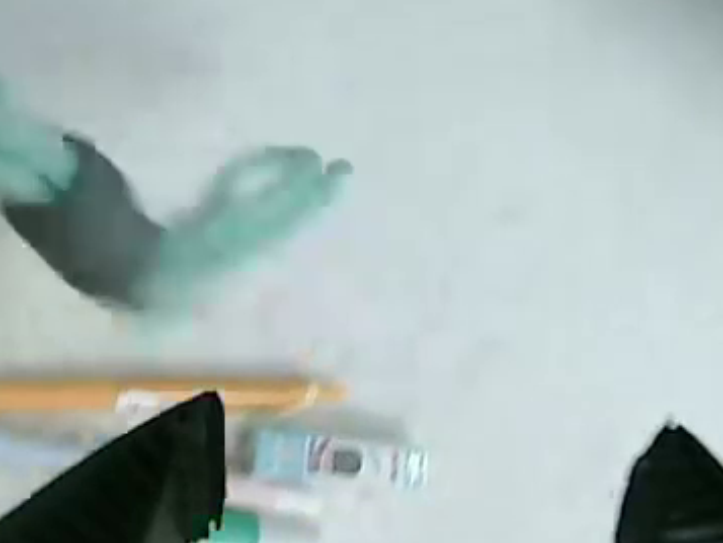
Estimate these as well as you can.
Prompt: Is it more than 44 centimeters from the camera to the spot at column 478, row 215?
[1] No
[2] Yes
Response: 1

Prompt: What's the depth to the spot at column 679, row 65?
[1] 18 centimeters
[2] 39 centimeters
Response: 2

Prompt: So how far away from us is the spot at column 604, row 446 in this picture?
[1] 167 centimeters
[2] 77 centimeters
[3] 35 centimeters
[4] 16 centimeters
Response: 3

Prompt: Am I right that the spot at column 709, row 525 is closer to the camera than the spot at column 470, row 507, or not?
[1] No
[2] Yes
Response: 2

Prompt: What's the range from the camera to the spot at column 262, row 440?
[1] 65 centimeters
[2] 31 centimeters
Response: 2

